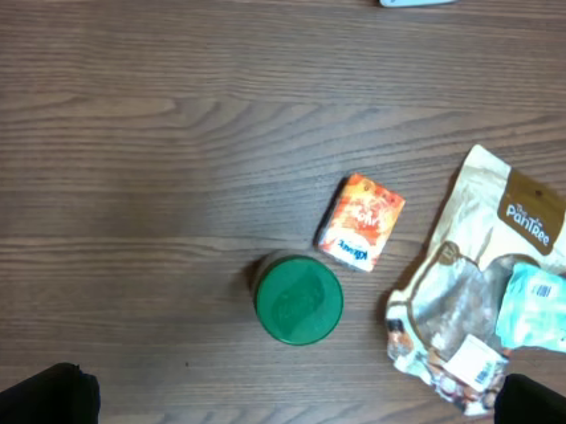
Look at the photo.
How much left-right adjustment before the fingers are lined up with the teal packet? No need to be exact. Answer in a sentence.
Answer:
The horizontal offset in the image from the tool tip to the teal packet is 24cm to the right.
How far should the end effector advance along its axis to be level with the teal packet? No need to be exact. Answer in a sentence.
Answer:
In the pointing direction, the distance still to close between the jaws and the teal packet is 27cm.
